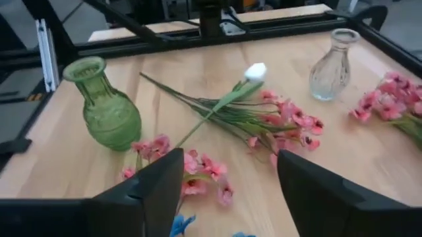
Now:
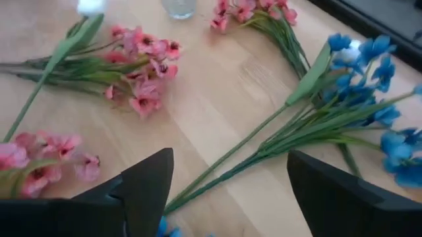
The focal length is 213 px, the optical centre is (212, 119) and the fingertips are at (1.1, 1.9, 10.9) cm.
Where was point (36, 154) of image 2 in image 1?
[200, 168]
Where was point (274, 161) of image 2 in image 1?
out of view
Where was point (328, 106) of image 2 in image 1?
out of view
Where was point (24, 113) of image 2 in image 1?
[190, 134]
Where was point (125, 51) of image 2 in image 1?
[281, 117]
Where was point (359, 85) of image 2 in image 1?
out of view
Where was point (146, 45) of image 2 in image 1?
[298, 117]
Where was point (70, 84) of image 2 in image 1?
[223, 124]
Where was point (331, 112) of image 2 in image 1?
out of view
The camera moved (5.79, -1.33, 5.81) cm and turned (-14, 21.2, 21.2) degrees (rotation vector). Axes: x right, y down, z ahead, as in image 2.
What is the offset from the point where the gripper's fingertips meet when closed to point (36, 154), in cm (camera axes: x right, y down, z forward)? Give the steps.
In image 1: (200, 168)
Lens distortion: small
Without the rotation = (200, 168) rotated by (14, -21.2, -21.2) degrees = (129, 134)
Shift in x = 129 − 36 = 93 px
Pixels from centre = 129 − 212 = -83 px
Depth = (focal length × move right − pixels from centre × move ahead) ÷ shift = (213 × 5.79 − (-83) × 5.81) ÷ 93 = (1233.27 − (-482.23)) ÷ 93 = 1715.5 ÷ 93 = 18.4 cm
Right of the camera ≈ -15.4 cm
Down from the camera ≈ 3.1 cm
From the fingertips = (right, down, depth) − fingertips = (-15.4, 3.1, 18.4) − (1.1, 1.9, 10.9) = (-16.5, 1.2, 7.5) cm
Is that point where the fingertips would close? no
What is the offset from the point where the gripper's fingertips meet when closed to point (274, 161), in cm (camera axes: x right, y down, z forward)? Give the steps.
In image 1: out of view, so can't triangulate
Depth ≈ 22.3 cm
Right of the camera = (x − centre x) × depth ÷ focal length = (274 − 212) × 22.3 ÷ 213 = 6.5 cm
Down from the camera = (y − centre y) × depth ÷ focal length = (161 − 119) × 22.3 ÷ 213 = 4.4 cm
From the fingertips = (right, down, depth) − fingertips = (6.5, 4.4, 22.3) − (1.1, 1.9, 10.9) = (5.4, 2.5, 11.4) cm
Is that point where the fingertips would close? no
